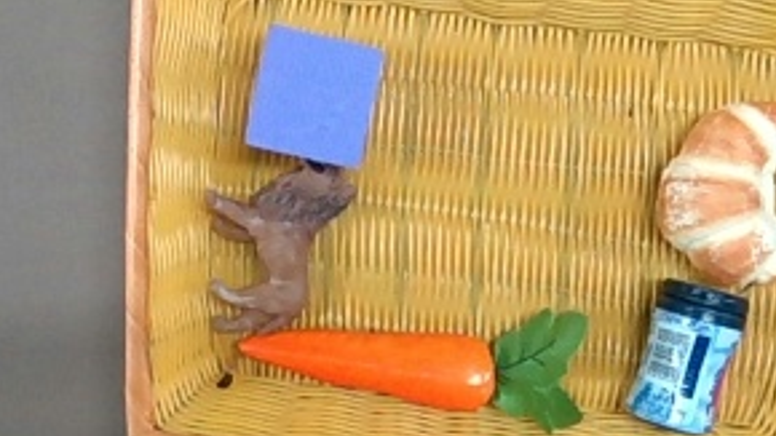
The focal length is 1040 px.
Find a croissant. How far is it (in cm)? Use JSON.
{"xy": [718, 215], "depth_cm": 54.0}
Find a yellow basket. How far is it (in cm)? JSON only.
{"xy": [552, 60], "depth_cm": 57.5}
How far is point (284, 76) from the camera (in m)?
0.515
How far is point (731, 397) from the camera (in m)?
0.599
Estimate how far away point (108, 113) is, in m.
0.587
